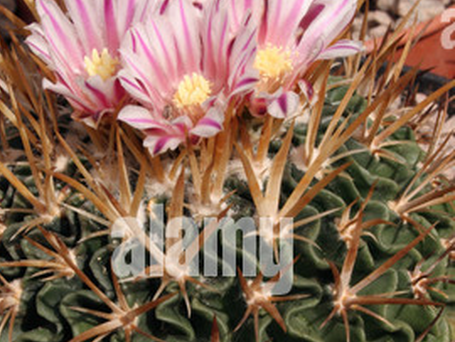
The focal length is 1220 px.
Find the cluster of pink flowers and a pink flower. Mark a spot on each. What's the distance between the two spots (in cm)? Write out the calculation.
Cluster of pink flowers: at (189, 32), depth ≈ 23.7 cm
Pink flower: at (186, 73), depth ≈ 24.1 cm
Offset across the image ≈ 0.7 cm
Depth offset = 24.1 − 23.7 = 0.4 cm
Distance = √(offset across the image² + depth offset²) = √(0.7² + 0.4²) = 0.8 cm
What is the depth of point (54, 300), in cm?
24.9
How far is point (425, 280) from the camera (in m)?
0.255
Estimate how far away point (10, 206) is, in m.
0.267
